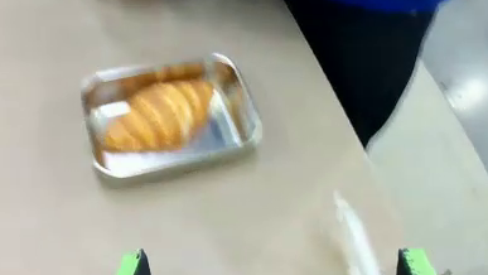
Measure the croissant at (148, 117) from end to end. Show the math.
Actual size: about 11.4 cm
Edges: (111, 121), (208, 112)
Size in pixels = sqrt((208 - 111)^2 + (121 - 112)^2) = 97 px
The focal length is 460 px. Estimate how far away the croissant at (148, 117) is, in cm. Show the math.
Distance from the camera = focal length * actual size / size in pixels = 460 * 11.4 / 97 = 54.1 cm
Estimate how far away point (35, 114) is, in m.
0.513
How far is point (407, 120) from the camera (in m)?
1.775
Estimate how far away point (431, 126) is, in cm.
178.5
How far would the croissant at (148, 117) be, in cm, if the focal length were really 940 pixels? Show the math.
Distance from the camera = focal length * actual size / size in pixels = 940 * 11.4 / 97 = 110.5 cm
